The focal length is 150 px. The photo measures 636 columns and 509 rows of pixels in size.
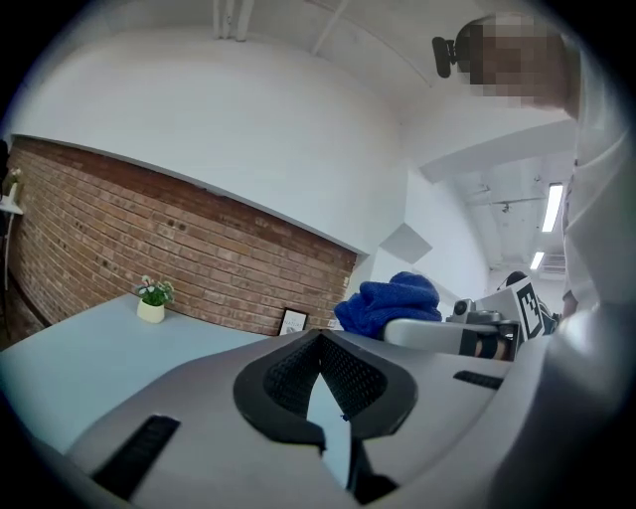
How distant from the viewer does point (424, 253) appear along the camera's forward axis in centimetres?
93.6

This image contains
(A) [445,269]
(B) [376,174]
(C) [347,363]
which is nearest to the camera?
(C) [347,363]

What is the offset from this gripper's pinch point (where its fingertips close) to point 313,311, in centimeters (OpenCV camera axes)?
(-3.4, 29.8, 80.9)

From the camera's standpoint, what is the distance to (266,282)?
0.802 m

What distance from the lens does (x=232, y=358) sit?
64 mm

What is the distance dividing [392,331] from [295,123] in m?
1.050

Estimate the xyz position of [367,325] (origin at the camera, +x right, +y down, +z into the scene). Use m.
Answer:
(0.035, 0.049, 0.099)

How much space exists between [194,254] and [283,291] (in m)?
0.524

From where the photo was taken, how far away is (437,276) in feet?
4.190

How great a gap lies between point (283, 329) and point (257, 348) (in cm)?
82.4

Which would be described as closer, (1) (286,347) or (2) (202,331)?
(1) (286,347)

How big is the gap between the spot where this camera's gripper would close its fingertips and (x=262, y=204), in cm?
67.7

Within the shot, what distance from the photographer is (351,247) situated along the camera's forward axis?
0.887m

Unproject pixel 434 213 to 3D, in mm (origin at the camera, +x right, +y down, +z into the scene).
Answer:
(855, -317, 910)

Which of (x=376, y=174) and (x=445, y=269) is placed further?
(x=445, y=269)

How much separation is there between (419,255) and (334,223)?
0.686 meters

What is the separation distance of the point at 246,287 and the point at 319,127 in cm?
105.4

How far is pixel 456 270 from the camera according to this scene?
1.546 metres

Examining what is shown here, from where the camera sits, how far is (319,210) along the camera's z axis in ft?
2.549

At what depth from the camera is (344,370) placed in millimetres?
79

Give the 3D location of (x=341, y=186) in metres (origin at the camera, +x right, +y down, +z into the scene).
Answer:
(0.140, -0.416, 0.832)

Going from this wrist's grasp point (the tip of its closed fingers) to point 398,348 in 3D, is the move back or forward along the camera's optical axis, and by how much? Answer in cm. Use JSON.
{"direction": "back", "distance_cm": 3.0}

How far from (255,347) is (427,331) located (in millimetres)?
110

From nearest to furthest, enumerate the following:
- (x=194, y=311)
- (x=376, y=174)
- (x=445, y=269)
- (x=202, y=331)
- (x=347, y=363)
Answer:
(x=347, y=363) → (x=202, y=331) → (x=194, y=311) → (x=376, y=174) → (x=445, y=269)

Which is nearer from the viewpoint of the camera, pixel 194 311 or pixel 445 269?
pixel 194 311

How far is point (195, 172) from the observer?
51.7cm

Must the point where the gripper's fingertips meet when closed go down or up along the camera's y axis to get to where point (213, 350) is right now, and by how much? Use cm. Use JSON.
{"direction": "down", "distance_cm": 33.4}
